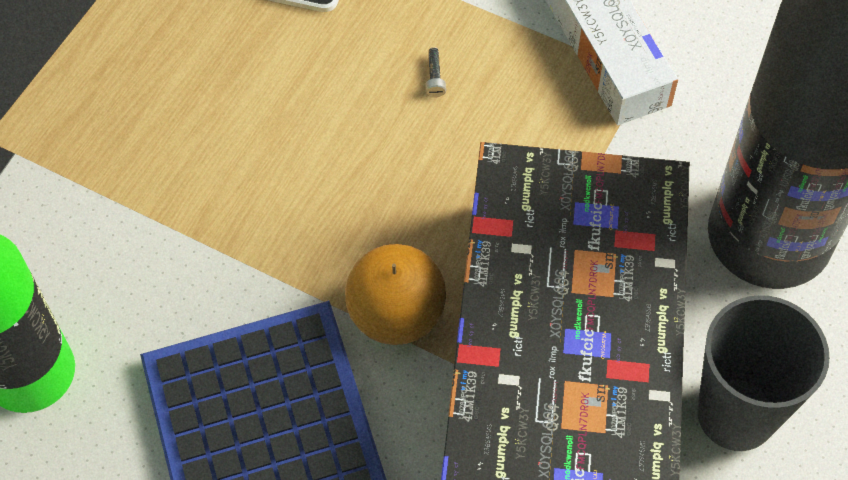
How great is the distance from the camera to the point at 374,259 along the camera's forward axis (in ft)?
3.074

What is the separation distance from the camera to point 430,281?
3.062ft

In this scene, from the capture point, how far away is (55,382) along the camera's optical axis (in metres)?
0.936

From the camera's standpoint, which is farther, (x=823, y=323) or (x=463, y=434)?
(x=823, y=323)

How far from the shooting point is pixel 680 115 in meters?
1.059

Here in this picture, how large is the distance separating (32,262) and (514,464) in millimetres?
380

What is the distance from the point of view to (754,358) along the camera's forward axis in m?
0.928

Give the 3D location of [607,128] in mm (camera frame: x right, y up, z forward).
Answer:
(134, 81, 1053)

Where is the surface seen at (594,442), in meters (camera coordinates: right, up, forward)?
(0.100, -0.119, 0.847)

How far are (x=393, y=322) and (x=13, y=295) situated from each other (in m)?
0.237

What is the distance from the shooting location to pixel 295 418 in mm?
928

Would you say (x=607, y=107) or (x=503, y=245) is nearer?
(x=503, y=245)

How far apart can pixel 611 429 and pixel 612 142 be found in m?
0.270

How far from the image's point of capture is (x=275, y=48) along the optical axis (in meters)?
1.090

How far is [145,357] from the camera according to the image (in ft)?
3.124

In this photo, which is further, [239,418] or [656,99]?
[656,99]

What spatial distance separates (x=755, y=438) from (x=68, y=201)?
49.9 centimetres

